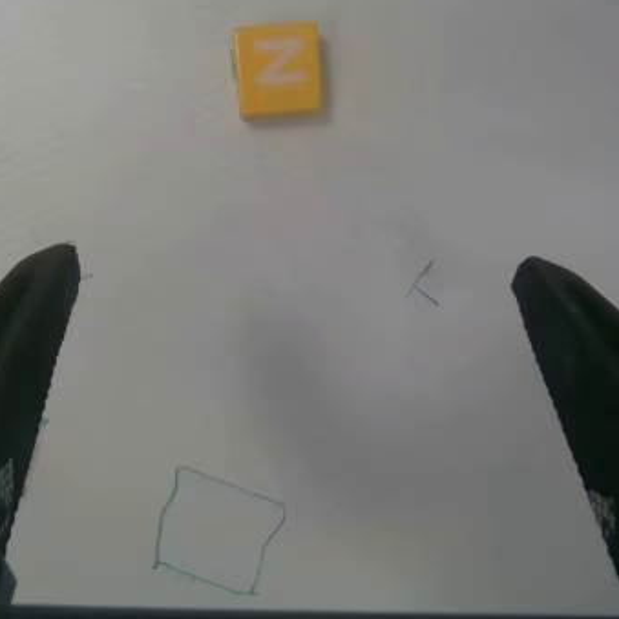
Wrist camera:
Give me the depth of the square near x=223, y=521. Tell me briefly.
From the lens, the square near x=223, y=521 is about 25.5 cm away.
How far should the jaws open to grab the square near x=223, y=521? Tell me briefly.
A gripper closing on the square near x=223, y=521 needs an opening of about 4.7 cm.
